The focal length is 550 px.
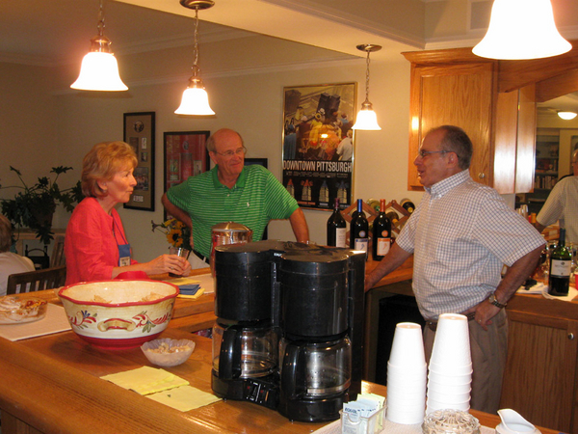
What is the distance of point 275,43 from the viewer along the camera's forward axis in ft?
16.4

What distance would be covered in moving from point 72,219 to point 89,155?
1.10ft

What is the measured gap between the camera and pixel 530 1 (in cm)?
138

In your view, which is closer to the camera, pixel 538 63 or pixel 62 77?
pixel 538 63

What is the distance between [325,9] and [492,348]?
2.02 metres

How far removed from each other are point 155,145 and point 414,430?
5.42 meters

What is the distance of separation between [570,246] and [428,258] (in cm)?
160

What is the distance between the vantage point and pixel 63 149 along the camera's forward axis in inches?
293

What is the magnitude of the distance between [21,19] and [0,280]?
11.1ft

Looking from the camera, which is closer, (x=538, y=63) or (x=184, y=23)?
(x=538, y=63)

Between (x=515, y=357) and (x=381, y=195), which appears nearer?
(x=515, y=357)

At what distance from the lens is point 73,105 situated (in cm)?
723

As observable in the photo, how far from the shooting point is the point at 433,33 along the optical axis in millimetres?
3939

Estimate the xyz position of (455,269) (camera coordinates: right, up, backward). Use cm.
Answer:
(74, -23, -242)

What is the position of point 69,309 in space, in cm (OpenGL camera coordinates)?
(-64, -27, -161)

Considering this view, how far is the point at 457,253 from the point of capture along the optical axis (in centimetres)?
242

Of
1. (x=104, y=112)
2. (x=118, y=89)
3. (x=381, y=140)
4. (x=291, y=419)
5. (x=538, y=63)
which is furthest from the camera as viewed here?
(x=104, y=112)

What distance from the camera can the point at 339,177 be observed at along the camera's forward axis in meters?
4.64

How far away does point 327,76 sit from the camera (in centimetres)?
468

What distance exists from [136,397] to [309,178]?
12.0 feet

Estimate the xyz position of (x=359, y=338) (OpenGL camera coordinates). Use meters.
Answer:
(0.17, -0.29, -1.29)

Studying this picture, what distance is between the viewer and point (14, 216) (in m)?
6.67

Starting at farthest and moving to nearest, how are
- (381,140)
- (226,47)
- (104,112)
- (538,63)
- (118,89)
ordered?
(104,112)
(226,47)
(381,140)
(538,63)
(118,89)
